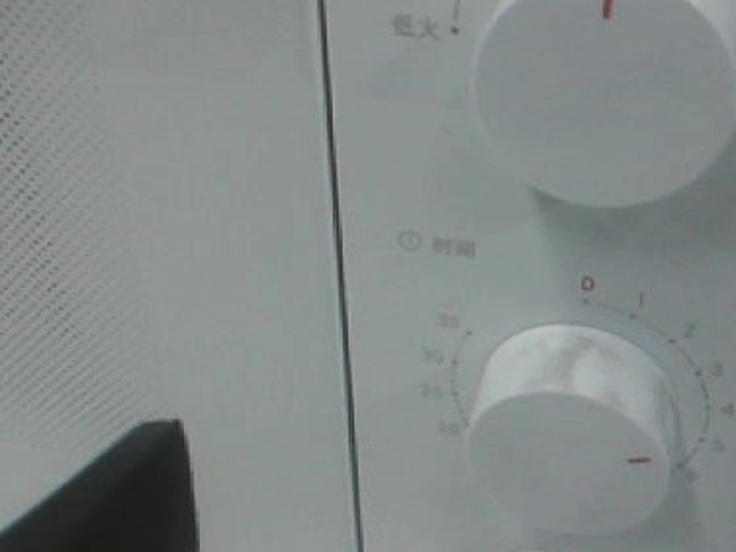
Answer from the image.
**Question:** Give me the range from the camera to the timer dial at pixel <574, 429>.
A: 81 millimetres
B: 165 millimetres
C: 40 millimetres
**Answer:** B: 165 millimetres

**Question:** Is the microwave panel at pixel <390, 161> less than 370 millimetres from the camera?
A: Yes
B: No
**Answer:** A: Yes

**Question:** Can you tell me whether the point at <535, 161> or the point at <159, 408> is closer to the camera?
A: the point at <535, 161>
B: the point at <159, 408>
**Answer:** A: the point at <535, 161>

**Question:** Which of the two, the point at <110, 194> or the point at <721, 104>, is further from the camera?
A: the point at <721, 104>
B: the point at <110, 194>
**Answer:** B: the point at <110, 194>

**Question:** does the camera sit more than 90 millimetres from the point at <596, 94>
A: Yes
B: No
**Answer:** A: Yes

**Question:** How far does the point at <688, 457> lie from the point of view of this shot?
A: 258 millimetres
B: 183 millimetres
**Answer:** B: 183 millimetres

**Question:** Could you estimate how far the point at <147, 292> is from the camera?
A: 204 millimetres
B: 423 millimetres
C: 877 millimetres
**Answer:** A: 204 millimetres

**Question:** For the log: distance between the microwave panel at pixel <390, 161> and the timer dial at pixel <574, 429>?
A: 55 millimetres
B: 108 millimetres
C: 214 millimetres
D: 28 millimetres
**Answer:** A: 55 millimetres

